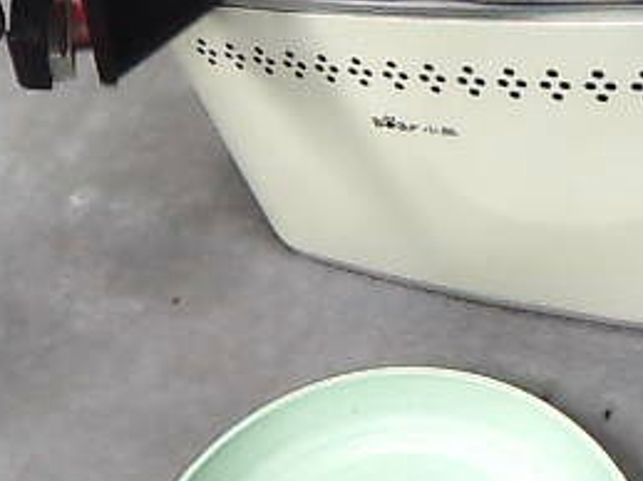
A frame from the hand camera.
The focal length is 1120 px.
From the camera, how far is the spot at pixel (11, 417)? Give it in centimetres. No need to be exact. Approx. 53 centimetres
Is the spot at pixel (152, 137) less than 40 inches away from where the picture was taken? Yes
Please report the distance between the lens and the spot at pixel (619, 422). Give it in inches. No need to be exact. Approx. 17 inches
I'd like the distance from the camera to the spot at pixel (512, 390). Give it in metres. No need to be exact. Approx. 0.43 metres
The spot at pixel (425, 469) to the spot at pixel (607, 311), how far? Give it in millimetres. Approx. 93 millimetres
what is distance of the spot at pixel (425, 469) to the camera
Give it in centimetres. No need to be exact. Approx. 44 centimetres
